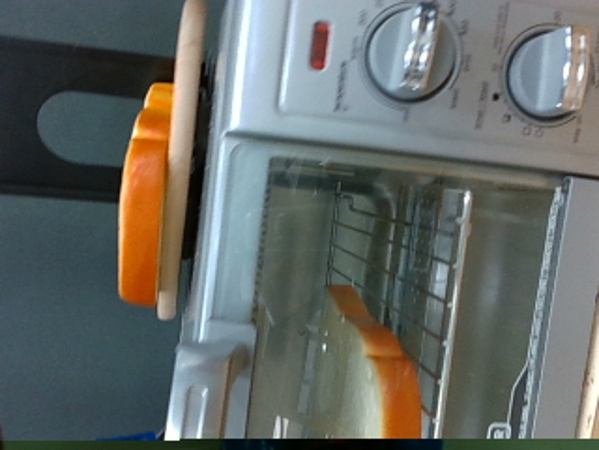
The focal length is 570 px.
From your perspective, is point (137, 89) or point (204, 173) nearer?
point (204, 173)

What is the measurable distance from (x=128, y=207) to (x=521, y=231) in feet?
0.628

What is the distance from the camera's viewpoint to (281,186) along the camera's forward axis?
10.17 inches

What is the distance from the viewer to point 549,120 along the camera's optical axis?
25.1 cm

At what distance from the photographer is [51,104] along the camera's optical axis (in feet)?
1.685

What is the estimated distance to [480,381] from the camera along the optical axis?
274mm

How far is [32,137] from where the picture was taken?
0.398 metres

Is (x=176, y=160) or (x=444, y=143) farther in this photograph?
(x=176, y=160)

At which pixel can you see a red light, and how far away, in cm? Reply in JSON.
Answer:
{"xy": [319, 44], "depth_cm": 24.4}

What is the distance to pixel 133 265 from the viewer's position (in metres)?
0.300

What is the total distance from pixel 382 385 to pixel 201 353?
0.109 meters

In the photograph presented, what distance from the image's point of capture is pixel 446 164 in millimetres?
253

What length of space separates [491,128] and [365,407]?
0.152 meters

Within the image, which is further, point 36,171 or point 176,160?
point 36,171

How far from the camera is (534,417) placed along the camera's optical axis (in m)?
0.274

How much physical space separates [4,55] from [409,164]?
0.920ft

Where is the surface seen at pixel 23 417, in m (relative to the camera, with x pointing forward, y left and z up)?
(0.617, 0.306, -0.207)

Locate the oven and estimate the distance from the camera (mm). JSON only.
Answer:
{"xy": [281, 113], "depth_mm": 247}

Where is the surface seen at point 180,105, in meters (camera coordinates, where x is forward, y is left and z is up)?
(0.288, 0.065, 0.059)
